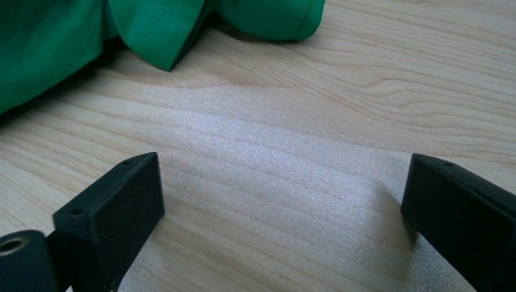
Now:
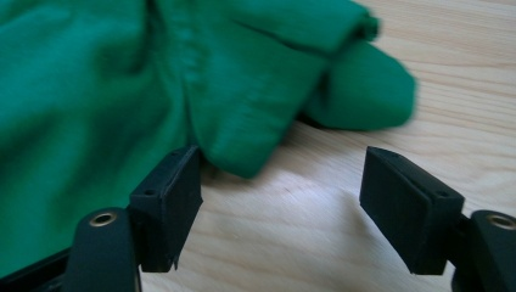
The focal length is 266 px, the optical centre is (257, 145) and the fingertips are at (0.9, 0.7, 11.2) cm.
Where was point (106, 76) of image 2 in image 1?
out of view
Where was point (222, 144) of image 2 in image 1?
[138, 28]
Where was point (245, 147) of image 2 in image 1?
[160, 34]
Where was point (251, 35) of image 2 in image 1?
out of view
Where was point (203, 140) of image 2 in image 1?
[120, 22]
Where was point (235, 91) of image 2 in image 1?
out of view
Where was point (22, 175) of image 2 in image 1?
out of view
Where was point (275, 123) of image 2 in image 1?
[189, 12]
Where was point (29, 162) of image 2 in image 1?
out of view
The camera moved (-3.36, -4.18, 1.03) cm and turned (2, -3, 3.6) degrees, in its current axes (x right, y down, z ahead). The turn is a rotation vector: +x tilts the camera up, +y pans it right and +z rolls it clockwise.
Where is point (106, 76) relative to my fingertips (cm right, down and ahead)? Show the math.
Same point in image 1: out of view, so can't triangulate
Estimated depth ≈ 12.8 cm
Right of the camera ≈ -7.4 cm
Down from the camera ≈ -3.4 cm
From the fingertips = (right, down, depth) - fingertips = (-7.4, -3.4, 12.8) - (0.9, 0.7, 11.2) = (-8.3, -4.1, 1.6) cm
Between the fingers? no
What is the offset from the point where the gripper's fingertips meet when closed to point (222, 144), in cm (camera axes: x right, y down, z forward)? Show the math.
Same point in image 1: (138, 28)
Lens distortion: small
With the camera's turn undone = (138, 28) rotated by (-2, 3, -3.6) degrees = (149, 48)
Shift in y = 48 - 144 = -96 px
Pixels from centre = 48 - 145 = -97 px
Depth = (focal length * move down - pixels from centre * move ahead) / shift = (266 * (-4.18) - (-97) * 1.03) / (-96) = (-1111.88 - (-99.91)) / (-96) = -1011.97 / (-96) = 10.5 cm
Right of the camera = (x - centre x) * depth / focal length = (222 - 257) * 10.5 / 266 = -1.4 cm
Down from the camera = (y - centre y) * depth / focal length = (144 - 145) * 10.5 / 266 = 0.0 cm
From the fingertips = (right, down, depth) - fingertips = (-1.4, 0.0, 10.5) - (0.9, 0.7, 11.2) = (-2.3, -0.7, -0.7) cm
Between the fingers? maybe
